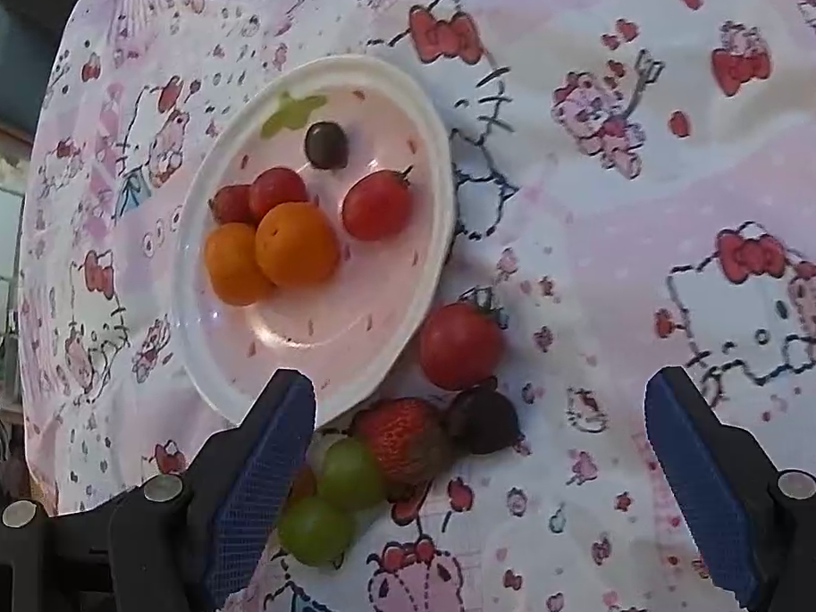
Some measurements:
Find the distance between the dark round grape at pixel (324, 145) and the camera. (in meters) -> 0.28 m
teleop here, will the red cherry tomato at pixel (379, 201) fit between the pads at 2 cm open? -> No
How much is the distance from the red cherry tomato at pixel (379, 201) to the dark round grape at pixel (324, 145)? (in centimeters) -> 6 cm
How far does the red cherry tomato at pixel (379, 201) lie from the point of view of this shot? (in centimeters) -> 25 cm
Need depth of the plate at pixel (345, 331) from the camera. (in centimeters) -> 26 cm
